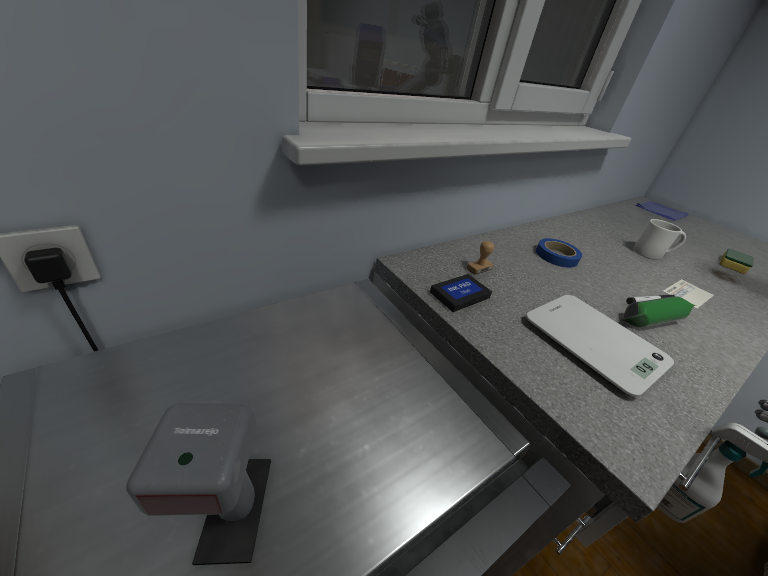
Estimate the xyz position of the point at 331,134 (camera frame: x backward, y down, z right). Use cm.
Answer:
(-57.6, -26.0, -8.9)

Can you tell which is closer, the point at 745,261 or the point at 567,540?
the point at 567,540

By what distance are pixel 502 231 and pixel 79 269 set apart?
95.8 cm

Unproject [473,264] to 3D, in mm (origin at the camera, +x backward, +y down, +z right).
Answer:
(-798, -55, 210)

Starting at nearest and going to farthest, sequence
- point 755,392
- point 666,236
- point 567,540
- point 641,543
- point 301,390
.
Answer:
1. point 301,390
2. point 567,540
3. point 666,236
4. point 641,543
5. point 755,392

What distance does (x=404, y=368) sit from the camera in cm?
57.6

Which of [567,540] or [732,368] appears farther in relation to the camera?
[567,540]

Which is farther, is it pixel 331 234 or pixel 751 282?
pixel 751 282

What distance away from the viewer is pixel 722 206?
1.36 metres

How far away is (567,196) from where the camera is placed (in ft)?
3.81

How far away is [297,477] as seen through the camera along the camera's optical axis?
1.359 ft

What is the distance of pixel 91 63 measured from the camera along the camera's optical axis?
375 millimetres

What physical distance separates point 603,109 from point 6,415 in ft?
5.01

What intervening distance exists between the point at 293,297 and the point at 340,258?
0.13 m

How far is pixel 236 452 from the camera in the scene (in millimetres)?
245

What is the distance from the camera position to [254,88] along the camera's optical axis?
47.4 centimetres

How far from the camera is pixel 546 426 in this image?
0.51m

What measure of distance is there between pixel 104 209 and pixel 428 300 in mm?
536

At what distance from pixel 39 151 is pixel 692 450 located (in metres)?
0.93

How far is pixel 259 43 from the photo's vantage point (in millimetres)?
449

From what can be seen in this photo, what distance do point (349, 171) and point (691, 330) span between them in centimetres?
79.3

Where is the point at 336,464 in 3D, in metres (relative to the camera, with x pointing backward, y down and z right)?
(-0.433, 0.225, -0.060)

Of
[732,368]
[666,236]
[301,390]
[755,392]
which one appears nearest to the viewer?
[301,390]
